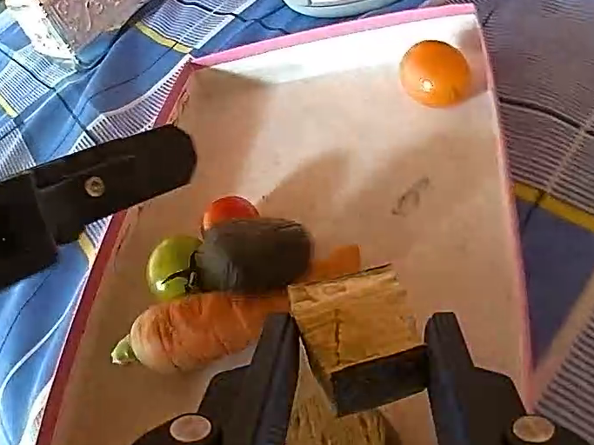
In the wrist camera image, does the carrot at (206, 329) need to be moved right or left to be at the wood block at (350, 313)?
right
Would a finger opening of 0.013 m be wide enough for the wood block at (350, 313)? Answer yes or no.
no
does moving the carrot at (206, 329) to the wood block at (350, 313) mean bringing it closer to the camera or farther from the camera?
closer
